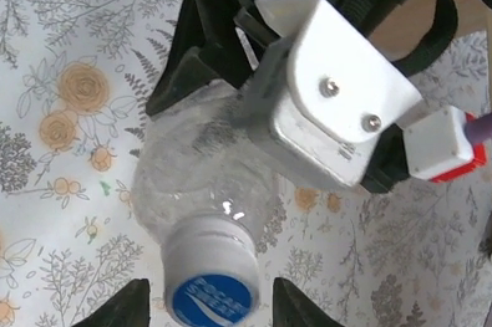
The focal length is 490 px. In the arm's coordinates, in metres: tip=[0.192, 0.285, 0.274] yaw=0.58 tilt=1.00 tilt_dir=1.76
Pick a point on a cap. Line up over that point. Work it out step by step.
Cap: at (209, 260)
Where the gripper would land: (210, 290)
Gap right in the picture ≈ -0.003 m
Gap up in the picture ≈ 0.009 m
Picture right, in the arm's axes = (cos(yaw), sin(yaw)) = (cos(0.58), sin(0.58)) = (0.836, 0.548)
Picture up, in the arm's axes = (-sin(yaw), cos(yaw)) = (-0.548, 0.836)
Move = gap right × picture right + gap up × picture up = -0.003 × (0.836, 0.548) + 0.009 × (-0.548, 0.836) = (-0.007, 0.006) m
Target = tip + move = (0.192, 0.285) + (-0.007, 0.006) = (0.185, 0.291) m
Length of the move = √((-0.007)² + 0.006²) = 0.009 m
Lined up already (within 0.02 m)? 0.009 < 0.02, so yes
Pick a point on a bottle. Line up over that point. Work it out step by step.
Bottle: at (204, 190)
Where the gripper would land: (210, 290)
Gap right in the picture ≈ 0.008 m
Gap up in the picture ≈ 0.033 m
Picture right, in the arm's axes = (cos(yaw), sin(yaw)) = (cos(0.58), sin(0.58)) = (0.836, 0.548)
Picture up, in the arm's axes = (-sin(yaw), cos(yaw)) = (-0.548, 0.836)
Move = gap right × picture right + gap up × picture up = 0.008 × (0.836, 0.548) + 0.033 × (-0.548, 0.836) = (-0.011, 0.032) m
Target = tip + move = (0.192, 0.285) + (-0.011, 0.032) = (0.181, 0.317) m
Length of the move = √((-0.011)² + 0.032²) = 0.034 m
Lined up already (within 0.02 m)? 0.034 ≥ 0.02, so no
